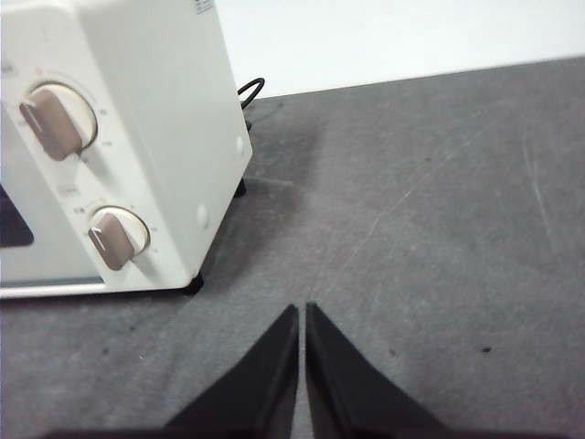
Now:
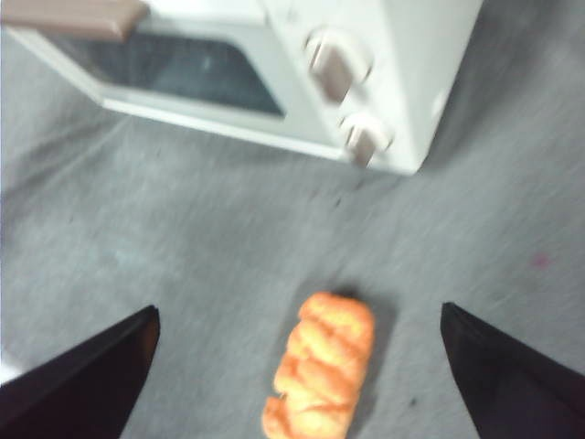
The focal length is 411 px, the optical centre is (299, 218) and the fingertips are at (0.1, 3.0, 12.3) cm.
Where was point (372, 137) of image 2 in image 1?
[119, 225]
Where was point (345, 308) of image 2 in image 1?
out of view
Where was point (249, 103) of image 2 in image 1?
out of view
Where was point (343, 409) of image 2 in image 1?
out of view
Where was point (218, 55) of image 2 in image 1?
out of view
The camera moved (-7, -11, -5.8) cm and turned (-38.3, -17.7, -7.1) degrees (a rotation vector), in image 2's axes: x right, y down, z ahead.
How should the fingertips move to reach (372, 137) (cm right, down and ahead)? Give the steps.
Same point in image 1: (119, 225)
Lens distortion: small
With the camera's turn undone = (119, 225) rotated by (38.3, 17.7, 7.1) degrees = (254, -103)
Disparity in y = -103 - 137 = -240 px
Pixels from centre = -103 - 218 = -321 px
Depth = (focal length * move down - pixels from centre * move ahead) / disparity = (411 * (-11) - (-321) * (-5.8)) / (-240) = (-4521 - 1861.8) / (-240) = -6382.8 / (-240) = 26.6 cm
Right of the camera = (x - centre x) * depth / focal length = (372 - 299) * 26.6 / 411 = 4.7 cm
Down from the camera = (y - centre y) * depth / focal length = (137 - 218) * 26.6 / 411 = -5.2 cm
From the fingertips = (right, down, depth) - fingertips = (4.7, -5.2, 26.6) - (0.1, 3.0, 12.3) = (4.6, -8.2, 14.3) cm
Between the fingers? no
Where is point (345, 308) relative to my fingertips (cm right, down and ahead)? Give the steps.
Same point in image 1: out of view, so can't triangulate
Depth by eye ≈ 28.9 cm
Right of the camera = (x - centre x) * depth / focal length = (345 - 299) * 28.9 / 411 = 3.2 cm
Down from the camera = (y - centre y) * depth / focal length = (308 - 218) * 28.9 / 411 = 6.3 cm
From the fingertips = (right, down, depth) - fingertips = (3.2, 6.3, 28.9) - (0.1, 3.0, 12.3) = (3.1, 3.3, 16.6) cm
Between the fingers? no
